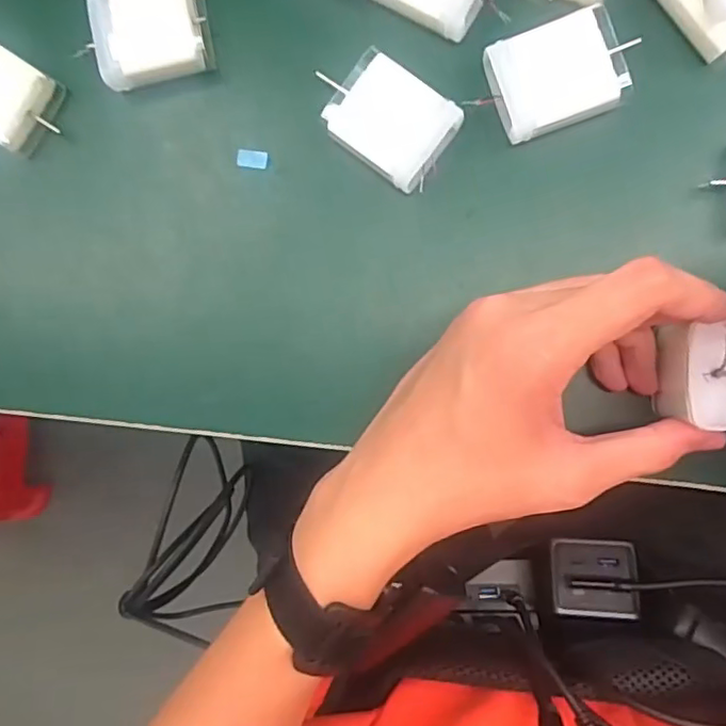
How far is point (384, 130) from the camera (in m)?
0.27
